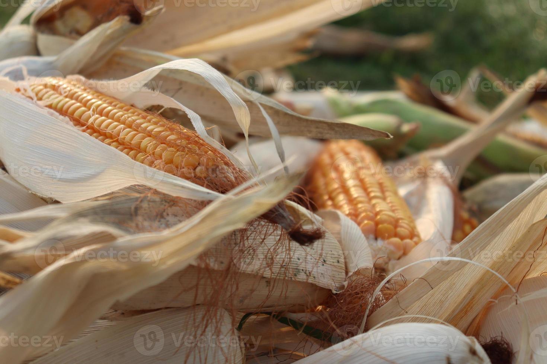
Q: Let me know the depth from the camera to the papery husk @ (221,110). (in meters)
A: Roughly 0.455 m from the viewpoint.
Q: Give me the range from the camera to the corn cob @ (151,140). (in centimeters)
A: The corn cob @ (151,140) sits about 35.9 cm away.
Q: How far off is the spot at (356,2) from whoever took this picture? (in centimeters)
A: Maybe 55.4 cm.
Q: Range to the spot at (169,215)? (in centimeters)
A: Its depth is about 33.6 cm.
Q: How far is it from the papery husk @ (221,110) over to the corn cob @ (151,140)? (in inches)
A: 4.1 in
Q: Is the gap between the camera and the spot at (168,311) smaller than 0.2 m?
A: no
